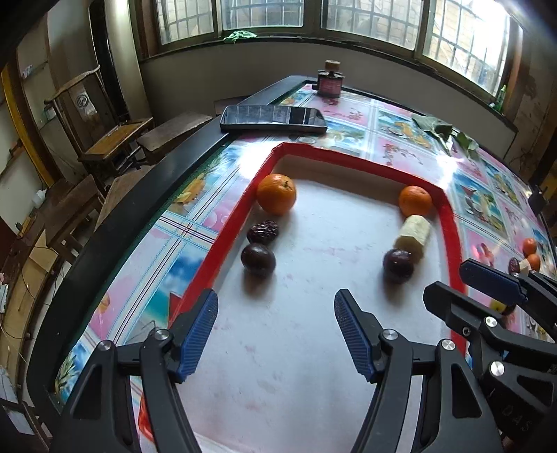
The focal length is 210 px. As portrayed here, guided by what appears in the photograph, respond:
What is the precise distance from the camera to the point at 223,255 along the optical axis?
161mm

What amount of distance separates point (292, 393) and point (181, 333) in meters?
0.09

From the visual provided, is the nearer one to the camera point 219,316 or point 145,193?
point 219,316

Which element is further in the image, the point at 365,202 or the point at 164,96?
the point at 164,96

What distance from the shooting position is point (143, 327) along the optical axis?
139 mm

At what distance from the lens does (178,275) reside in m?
0.17

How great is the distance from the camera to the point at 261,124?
0.934 feet

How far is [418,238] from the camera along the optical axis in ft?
0.49

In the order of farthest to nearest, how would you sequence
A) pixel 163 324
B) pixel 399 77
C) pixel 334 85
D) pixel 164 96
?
pixel 164 96 > pixel 399 77 > pixel 334 85 > pixel 163 324

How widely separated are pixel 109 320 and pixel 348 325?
193 mm

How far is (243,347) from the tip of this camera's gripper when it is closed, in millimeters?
48

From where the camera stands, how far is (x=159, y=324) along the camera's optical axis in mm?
142

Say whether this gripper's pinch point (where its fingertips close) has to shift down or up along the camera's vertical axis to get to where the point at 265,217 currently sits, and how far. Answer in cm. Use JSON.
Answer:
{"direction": "up", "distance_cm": 5.1}

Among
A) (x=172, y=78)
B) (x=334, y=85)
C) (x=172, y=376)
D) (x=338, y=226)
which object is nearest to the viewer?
(x=172, y=376)

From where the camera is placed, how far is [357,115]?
1.158 ft

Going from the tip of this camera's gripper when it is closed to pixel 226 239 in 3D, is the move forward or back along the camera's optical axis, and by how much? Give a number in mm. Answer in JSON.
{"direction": "forward", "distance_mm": 32}

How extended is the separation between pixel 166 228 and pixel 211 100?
1.43 metres

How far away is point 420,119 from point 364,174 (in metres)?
0.35

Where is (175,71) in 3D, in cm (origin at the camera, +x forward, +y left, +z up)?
(108.2, 72.8, 118.3)

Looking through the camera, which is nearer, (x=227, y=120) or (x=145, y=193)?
(x=145, y=193)

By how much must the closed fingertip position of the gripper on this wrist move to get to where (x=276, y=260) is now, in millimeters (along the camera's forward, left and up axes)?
(42, -1, 15)

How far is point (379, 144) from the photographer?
0.948 ft

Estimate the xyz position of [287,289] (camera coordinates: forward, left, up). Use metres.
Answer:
(0.158, -0.008, -0.040)

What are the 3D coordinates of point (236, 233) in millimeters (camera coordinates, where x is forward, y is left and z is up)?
(174, 32, 2)

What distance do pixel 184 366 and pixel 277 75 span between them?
135.2 cm

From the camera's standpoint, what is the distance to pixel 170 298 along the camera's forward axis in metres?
0.16

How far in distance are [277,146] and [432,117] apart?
47.2 centimetres
